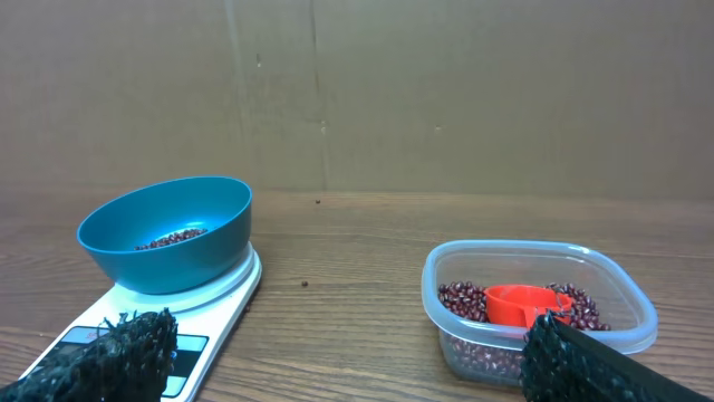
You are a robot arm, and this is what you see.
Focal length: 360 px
You're trying to reach the bowl located at 192,202. Move left or right?
=> Left
which way to nudge the arm for the orange scoop, left or right
=> Right
How far must the jaws travel forward to reach the level of the bowl located at 192,202? Use centimeters. Round it. Don't use digits.
=> Thirty-four centimetres
